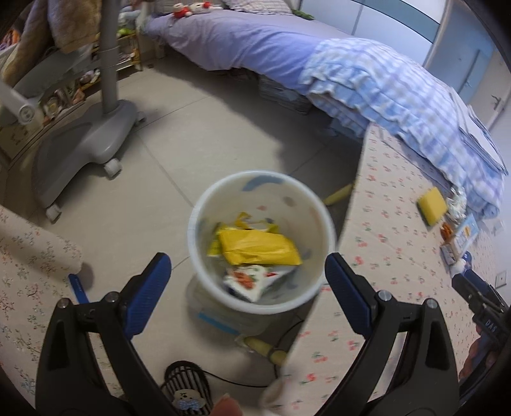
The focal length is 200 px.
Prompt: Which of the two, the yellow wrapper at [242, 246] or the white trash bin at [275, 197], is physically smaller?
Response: yellow wrapper

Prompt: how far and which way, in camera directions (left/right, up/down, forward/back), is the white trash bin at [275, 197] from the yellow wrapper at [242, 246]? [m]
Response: right 0.052, up 0.072 and forward 0.023

